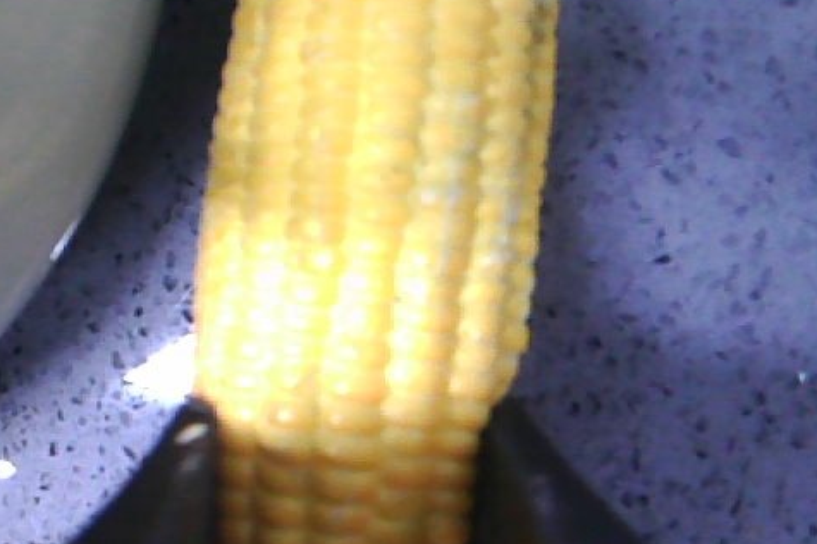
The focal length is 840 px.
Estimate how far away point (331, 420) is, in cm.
9.3
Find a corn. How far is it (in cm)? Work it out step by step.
Location: (387, 98)
Edge pixels: (201, 228), (531, 264)
Size in the image = sqrt((531 - 201)^2 + (264 - 228)^2) = 332 px
Actual size ≈ 4.1 cm
Distance = focal length * actual size / size in the image = 840 * 4.1 / 332 = 10.4 cm
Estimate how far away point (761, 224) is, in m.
0.134
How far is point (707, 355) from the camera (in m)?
0.135
